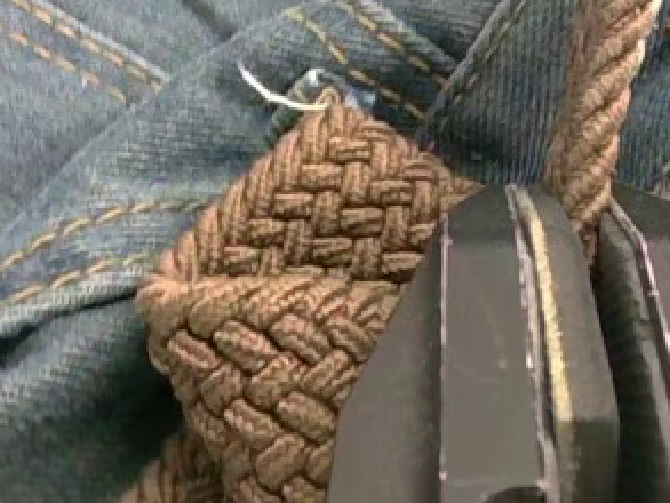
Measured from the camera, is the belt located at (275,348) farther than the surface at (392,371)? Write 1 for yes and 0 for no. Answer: 1
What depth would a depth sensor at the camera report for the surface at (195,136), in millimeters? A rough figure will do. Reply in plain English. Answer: From the lens, the surface at (195,136) is about 129 mm away.
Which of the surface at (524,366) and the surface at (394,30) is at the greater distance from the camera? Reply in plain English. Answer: Measured from the camera, the farther of the surface at (524,366) and the surface at (394,30) is the surface at (394,30).
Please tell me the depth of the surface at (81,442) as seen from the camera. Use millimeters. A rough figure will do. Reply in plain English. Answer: The camera's distance to the surface at (81,442) comes out to 102 mm.
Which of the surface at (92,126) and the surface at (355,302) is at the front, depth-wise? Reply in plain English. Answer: Of the surface at (92,126) and the surface at (355,302), the camera is closer to the surface at (355,302).
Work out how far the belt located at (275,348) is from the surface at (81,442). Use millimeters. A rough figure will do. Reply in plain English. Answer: The real-world distance between the belt located at (275,348) and the surface at (81,442) is approximately 27 mm.
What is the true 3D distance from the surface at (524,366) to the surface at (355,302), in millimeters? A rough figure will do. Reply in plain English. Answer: A straight line from the surface at (524,366) to the surface at (355,302) would be 29 mm long.
